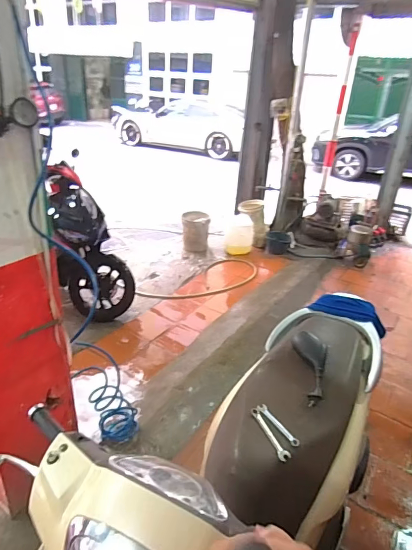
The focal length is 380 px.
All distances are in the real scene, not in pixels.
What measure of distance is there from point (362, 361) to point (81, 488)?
100.1cm

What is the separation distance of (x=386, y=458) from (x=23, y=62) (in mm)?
2211

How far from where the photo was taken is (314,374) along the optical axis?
1.159 m

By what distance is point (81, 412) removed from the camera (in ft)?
7.016

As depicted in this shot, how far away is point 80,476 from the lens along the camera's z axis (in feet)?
1.939

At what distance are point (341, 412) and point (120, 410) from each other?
3.756 ft

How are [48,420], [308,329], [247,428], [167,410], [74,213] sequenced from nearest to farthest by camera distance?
[48,420] → [247,428] → [308,329] → [167,410] → [74,213]

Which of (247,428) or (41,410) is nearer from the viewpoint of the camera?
(41,410)

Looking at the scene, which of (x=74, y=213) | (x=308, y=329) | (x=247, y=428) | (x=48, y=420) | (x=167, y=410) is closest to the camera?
(x=48, y=420)

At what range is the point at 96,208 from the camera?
2.615 meters

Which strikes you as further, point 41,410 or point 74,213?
point 74,213

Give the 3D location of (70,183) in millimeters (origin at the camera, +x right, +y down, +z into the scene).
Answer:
(-926, -626, 2602)

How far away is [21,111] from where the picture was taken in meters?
1.030

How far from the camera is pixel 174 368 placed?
2.275m

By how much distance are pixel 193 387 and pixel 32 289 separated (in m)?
1.202

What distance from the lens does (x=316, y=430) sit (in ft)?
3.499

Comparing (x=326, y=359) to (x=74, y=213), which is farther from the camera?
(x=74, y=213)

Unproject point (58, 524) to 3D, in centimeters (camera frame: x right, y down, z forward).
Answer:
(-21.6, 36.5, 56.0)

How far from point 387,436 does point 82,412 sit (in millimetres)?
1643

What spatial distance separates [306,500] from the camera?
99.7 centimetres

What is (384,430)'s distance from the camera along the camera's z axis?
2.006 m

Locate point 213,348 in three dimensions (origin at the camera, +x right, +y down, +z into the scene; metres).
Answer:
(0.049, 0.468, 2.448)

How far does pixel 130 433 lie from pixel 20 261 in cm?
104.4
